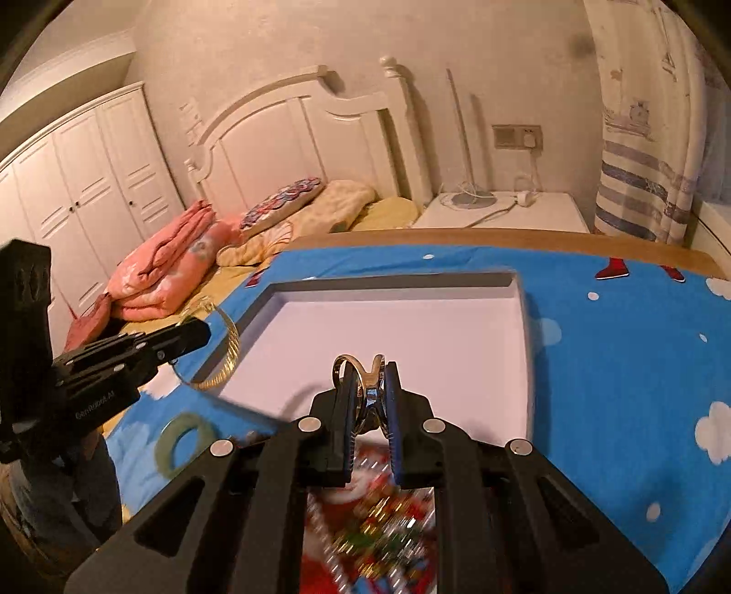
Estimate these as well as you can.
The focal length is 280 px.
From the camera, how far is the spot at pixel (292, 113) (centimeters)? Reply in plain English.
The spot at pixel (292, 113) sits 98.9 cm from the camera.
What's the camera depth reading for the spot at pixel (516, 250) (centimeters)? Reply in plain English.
The range from the camera to the spot at pixel (516, 250) is 30.7 cm.
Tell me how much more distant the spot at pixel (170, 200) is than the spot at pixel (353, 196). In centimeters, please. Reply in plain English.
Relative to the camera, the spot at pixel (170, 200) is deeper than the spot at pixel (353, 196) by 76.6 cm.
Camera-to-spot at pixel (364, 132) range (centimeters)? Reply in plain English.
From the lens, the spot at pixel (364, 132) is about 93.5 cm away.
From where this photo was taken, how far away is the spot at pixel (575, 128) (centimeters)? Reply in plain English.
The picture puts the spot at pixel (575, 128) at a depth of 60.3 cm.
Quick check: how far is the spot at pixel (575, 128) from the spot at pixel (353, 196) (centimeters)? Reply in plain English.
From the spot at pixel (575, 128) to the spot at pixel (353, 196) it is 85.9 cm.
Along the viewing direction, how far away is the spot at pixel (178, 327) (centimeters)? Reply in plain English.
The spot at pixel (178, 327) lies at roughly 14.9 cm from the camera.
